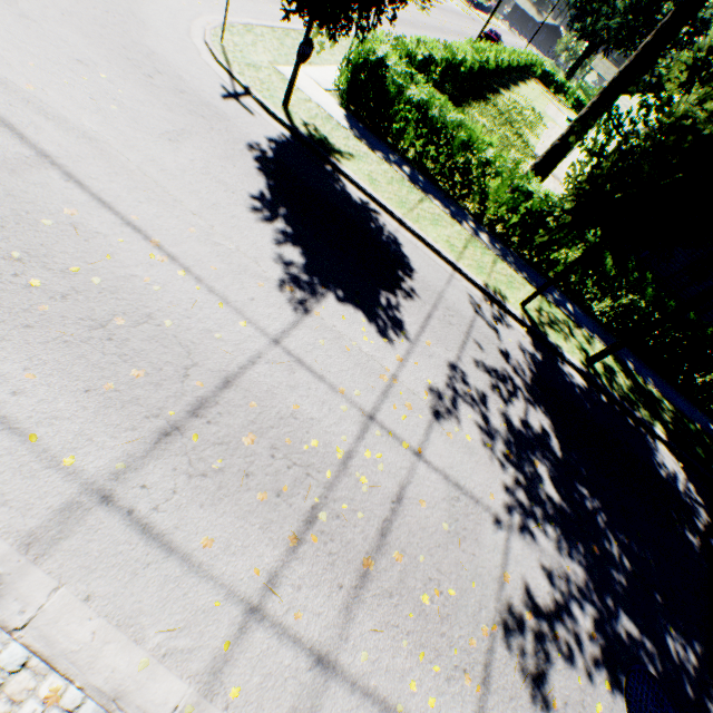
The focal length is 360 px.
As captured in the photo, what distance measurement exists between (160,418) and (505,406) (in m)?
5.92

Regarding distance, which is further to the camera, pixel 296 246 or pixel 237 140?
pixel 237 140

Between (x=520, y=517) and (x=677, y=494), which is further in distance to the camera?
(x=677, y=494)

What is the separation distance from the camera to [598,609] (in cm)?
537

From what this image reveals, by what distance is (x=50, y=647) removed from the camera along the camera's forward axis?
8.85 ft

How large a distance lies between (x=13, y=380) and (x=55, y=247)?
6.08 feet

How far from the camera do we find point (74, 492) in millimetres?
3242

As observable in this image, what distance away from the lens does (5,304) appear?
150 inches

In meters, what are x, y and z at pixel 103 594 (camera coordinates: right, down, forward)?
(-2.12, 1.99, 2.98)

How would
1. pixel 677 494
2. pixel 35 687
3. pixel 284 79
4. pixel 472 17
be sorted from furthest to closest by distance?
pixel 472 17 > pixel 284 79 > pixel 677 494 > pixel 35 687

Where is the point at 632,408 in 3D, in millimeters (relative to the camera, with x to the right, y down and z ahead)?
(7197, 1352, 9305)

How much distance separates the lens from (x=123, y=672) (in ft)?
9.20

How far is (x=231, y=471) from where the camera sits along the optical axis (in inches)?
156

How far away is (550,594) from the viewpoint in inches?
201

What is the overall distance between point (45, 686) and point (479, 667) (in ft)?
13.6

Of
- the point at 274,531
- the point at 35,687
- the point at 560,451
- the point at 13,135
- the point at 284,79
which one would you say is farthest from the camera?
the point at 284,79

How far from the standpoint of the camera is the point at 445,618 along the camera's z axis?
422 cm

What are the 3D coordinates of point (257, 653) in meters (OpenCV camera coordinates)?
(-0.90, 2.71, 3.25)

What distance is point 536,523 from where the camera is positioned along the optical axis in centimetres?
572

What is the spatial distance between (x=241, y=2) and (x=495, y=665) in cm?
1819

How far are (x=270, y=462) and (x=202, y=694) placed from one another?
6.60 feet

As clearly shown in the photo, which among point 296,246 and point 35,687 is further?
point 296,246

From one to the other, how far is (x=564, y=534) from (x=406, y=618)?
11.2ft
